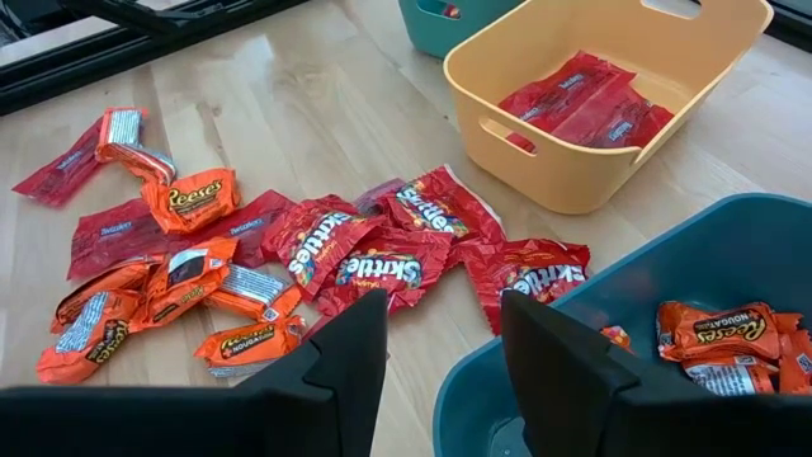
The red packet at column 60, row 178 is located 43.8 cm from the end effector's fingertips.
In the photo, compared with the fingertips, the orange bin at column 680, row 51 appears higher.
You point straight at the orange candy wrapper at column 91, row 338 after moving 21.5 cm left and 10.2 cm down.
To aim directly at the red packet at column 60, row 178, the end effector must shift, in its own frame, down.
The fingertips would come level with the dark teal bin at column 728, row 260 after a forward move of 10.2 cm.
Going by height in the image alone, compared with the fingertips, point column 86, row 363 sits lower.
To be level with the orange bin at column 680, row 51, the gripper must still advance 26.6 cm.
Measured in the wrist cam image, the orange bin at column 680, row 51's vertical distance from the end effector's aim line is 7.5 cm up.
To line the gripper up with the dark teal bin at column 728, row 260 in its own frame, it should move 16.0 cm right and 3.5 cm down.
